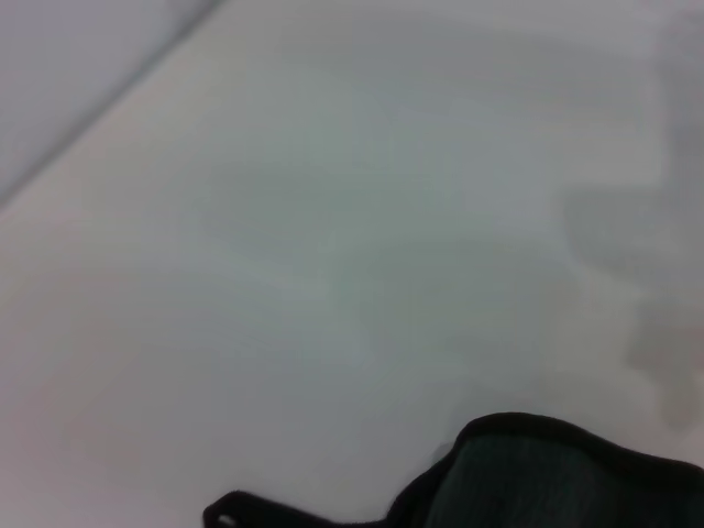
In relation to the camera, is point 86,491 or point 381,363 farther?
point 381,363

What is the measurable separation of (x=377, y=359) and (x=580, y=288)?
9.2 centimetres

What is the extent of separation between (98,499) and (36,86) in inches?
8.11

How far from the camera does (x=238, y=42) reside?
406 millimetres

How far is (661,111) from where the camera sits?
0.357 meters

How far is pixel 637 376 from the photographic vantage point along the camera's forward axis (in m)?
0.255

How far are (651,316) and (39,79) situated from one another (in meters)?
0.300

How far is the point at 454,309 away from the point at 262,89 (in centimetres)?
17.8

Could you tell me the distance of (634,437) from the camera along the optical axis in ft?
0.784

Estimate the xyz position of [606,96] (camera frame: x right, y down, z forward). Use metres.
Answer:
(0.142, -0.093, 0.366)

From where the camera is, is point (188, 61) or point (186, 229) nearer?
point (186, 229)

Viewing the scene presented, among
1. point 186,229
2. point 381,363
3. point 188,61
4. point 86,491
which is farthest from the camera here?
point 188,61

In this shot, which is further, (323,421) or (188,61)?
(188,61)

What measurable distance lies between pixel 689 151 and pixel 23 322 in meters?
0.318

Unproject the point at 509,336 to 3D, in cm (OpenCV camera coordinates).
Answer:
(6.6, 2.8, 26.8)

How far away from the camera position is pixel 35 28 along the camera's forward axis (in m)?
0.319

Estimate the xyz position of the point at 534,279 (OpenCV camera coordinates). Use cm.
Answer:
(8.0, 0.6, 28.6)

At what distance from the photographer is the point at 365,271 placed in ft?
0.952

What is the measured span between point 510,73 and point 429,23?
2.64 inches

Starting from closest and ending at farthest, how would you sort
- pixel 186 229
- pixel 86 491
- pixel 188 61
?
pixel 86 491 < pixel 186 229 < pixel 188 61

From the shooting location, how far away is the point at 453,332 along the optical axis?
26.9 cm

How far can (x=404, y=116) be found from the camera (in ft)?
1.176

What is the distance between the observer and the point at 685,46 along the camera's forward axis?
39.6 cm
